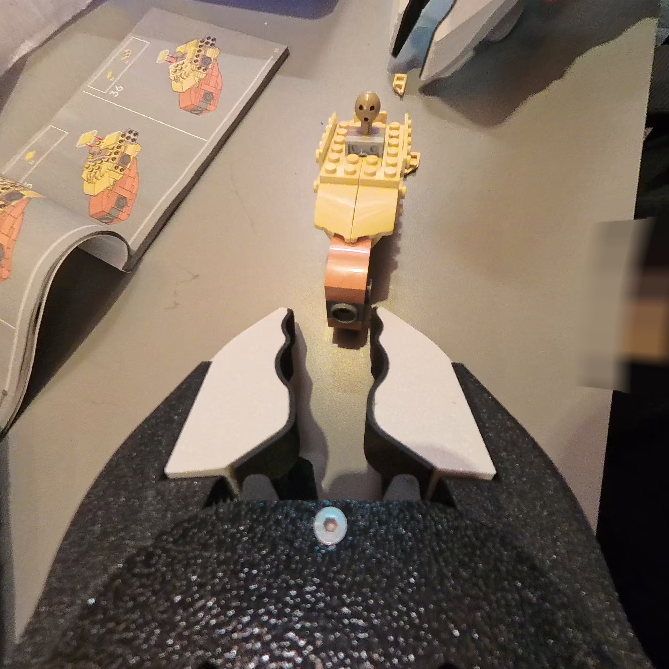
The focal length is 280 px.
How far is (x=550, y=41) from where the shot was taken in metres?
0.189

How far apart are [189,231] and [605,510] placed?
0.263 meters

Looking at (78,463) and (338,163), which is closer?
(338,163)

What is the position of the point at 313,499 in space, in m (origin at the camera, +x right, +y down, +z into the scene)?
(-0.010, 0.077, 0.131)

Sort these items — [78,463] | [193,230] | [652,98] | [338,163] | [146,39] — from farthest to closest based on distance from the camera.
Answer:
[652,98] → [146,39] → [193,230] → [78,463] → [338,163]

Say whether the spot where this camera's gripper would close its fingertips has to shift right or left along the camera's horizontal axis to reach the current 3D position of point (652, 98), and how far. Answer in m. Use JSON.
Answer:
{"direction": "right", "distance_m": 0.314}

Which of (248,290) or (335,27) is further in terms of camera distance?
(335,27)

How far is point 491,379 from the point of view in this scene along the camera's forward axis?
0.138 m

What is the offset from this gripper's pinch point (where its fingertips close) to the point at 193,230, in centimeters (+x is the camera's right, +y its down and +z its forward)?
(-8.7, -5.4, 3.0)

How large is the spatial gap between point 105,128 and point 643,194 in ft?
1.134

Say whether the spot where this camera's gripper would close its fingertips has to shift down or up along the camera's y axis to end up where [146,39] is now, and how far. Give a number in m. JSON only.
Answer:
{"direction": "up", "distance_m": 0.215}

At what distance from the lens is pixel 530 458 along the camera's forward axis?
0.064 m

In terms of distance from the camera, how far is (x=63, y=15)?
0.753 feet

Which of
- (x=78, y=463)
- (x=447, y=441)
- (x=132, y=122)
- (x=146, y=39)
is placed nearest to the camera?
(x=447, y=441)

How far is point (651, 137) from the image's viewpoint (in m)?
0.180

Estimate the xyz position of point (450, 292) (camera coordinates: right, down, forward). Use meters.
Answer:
(0.063, -0.023, 0.151)

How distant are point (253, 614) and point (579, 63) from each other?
309 mm

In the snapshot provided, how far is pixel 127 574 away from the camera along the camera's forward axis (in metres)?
0.043

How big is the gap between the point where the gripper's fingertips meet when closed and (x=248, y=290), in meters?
0.053

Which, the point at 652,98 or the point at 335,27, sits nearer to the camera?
the point at 335,27

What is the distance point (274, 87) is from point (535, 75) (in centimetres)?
17.4

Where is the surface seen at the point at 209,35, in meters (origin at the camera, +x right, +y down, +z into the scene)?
(-0.094, -0.224, 0.211)

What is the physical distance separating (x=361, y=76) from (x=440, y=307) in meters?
0.175

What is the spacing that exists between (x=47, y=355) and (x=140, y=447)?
0.491 ft

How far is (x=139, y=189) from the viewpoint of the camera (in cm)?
17.8

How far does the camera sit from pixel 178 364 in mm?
152

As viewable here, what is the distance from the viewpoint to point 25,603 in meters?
0.128
